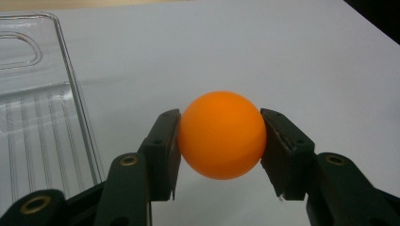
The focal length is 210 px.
Q: Find the depth of the orange ball at column 221, row 135. I need it in inches. Format: JSON
A: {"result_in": 2.7}
Q: which of the spot at column 213, row 139 and the spot at column 81, row 103 does the camera see from farther away
Format: JSON
A: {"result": "spot at column 81, row 103"}
Q: Is the spot at column 34, row 134 in excess of 10 in from the lens? Format: JSON
A: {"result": false}
Q: How far are the spot at column 225, row 70 and the orange ball at column 221, row 135 from each other? I need it in inches. Format: JSON
A: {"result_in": 8.2}
Q: Could you estimate how far the spot at column 23, row 148 is from the camera? I need it in inches. Format: JSON
A: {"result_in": 6.4}
